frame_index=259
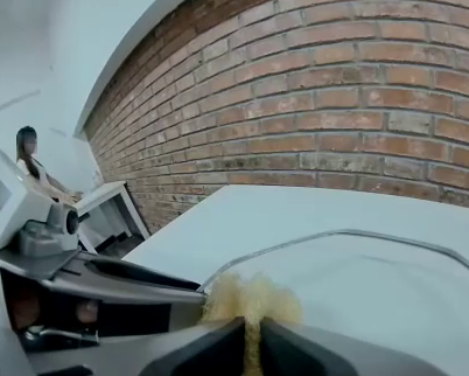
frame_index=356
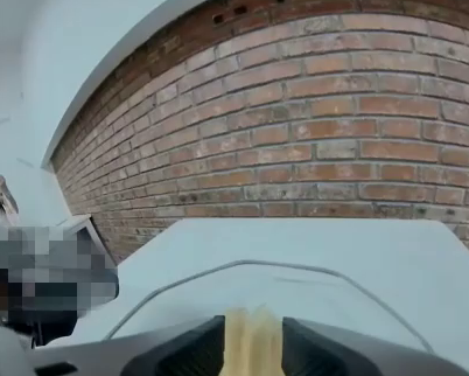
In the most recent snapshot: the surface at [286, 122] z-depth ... 509 mm
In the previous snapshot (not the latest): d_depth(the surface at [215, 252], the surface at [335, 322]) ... 161 mm
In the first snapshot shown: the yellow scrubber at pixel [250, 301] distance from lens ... 102 mm
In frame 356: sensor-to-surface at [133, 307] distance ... 250 mm
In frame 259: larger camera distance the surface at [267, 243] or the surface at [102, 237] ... The surface at [102, 237]
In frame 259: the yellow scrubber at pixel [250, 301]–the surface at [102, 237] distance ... 2833 mm
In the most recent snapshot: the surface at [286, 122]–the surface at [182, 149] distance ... 408 mm
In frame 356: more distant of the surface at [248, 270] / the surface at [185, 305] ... The surface at [248, 270]
